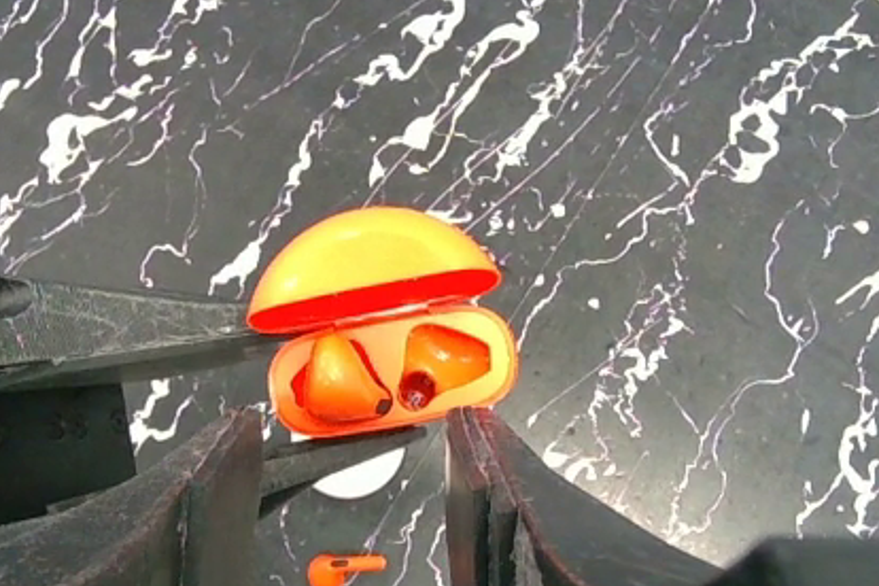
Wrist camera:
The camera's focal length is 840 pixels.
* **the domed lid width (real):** 1.9 cm
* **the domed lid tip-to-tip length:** 4.0 cm
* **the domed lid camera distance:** 14.8 cm
